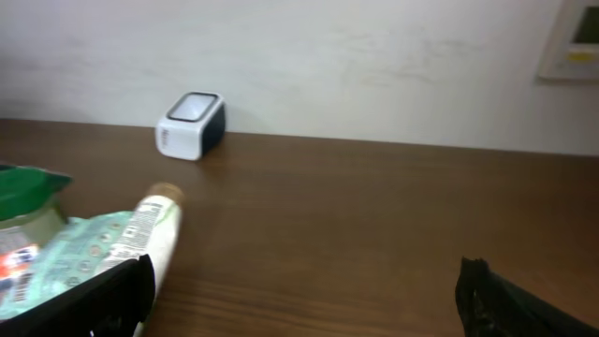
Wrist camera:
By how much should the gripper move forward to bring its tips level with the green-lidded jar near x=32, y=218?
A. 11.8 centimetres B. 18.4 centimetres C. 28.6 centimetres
B.
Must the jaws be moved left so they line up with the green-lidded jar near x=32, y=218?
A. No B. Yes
B.
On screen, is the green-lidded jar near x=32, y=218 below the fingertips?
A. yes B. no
B.
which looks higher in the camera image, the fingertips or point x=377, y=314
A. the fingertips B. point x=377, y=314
A.
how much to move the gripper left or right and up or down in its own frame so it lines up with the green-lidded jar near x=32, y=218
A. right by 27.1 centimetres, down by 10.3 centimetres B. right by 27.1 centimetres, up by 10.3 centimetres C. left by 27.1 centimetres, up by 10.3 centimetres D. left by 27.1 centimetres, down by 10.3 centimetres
D.
